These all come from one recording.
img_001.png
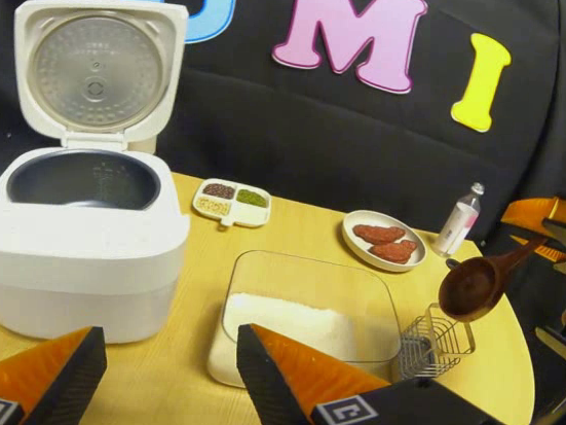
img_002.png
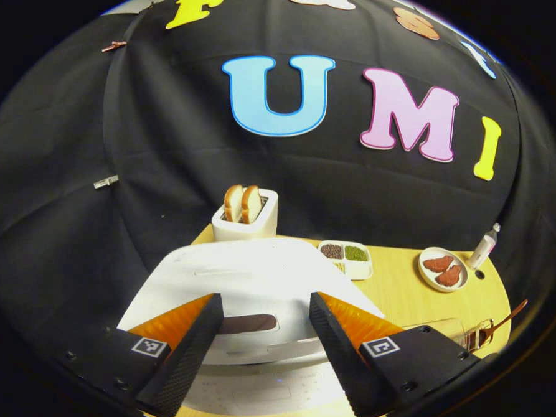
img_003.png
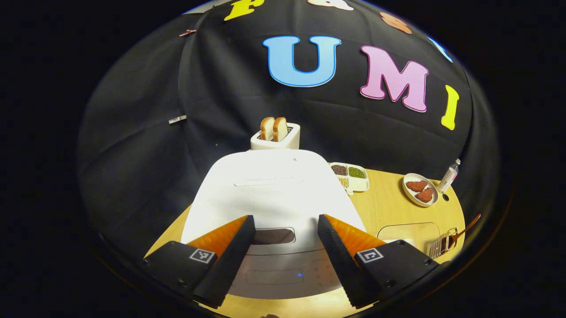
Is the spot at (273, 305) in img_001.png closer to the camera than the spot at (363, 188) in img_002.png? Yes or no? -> Yes
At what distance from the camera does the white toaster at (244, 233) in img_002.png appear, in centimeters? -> 42.8 centimeters
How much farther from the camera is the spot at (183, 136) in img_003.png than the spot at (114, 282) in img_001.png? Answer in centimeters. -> 38.1 centimeters
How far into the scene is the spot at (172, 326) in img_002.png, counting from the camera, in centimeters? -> 8.4 centimeters
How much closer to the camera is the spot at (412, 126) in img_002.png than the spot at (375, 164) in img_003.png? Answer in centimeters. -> 12.4 centimeters
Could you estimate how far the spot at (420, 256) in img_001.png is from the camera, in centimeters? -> 66.0 centimeters
